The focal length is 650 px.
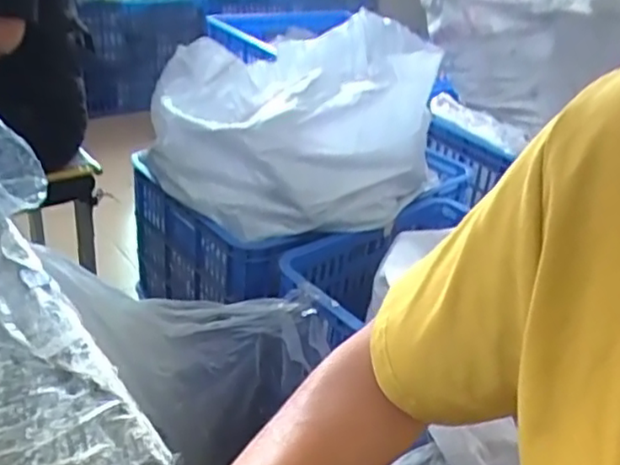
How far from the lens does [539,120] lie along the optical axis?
1741 millimetres

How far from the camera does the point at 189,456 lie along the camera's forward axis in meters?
1.048

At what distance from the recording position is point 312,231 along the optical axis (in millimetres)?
1011

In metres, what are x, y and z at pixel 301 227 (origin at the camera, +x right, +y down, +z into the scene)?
(-0.014, -0.007, 1.010)

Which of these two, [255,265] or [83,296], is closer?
[83,296]

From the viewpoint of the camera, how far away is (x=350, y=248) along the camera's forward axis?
1048mm

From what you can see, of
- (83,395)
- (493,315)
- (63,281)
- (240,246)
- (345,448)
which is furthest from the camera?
(240,246)

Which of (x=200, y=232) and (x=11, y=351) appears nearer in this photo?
(x=11, y=351)

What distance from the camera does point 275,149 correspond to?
3.265 feet

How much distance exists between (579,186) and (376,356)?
0.537 ft

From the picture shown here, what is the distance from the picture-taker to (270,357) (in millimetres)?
954

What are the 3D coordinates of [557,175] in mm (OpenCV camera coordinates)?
(95, -22, 251)

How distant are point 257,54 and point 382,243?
5.041ft

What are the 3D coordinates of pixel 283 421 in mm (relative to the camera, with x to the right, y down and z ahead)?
(-15, 105, 364)

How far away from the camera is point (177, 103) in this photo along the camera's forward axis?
3.614 feet

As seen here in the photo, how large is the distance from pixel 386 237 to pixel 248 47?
1.419m

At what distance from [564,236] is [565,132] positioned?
41 millimetres

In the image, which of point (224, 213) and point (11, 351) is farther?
point (224, 213)

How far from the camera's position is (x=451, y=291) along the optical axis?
315 mm

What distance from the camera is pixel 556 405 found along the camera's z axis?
0.841 ft

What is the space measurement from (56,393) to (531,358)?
33.6cm

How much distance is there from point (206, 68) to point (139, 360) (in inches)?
21.16

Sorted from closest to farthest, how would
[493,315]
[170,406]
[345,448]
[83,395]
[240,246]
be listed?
[493,315]
[345,448]
[83,395]
[170,406]
[240,246]
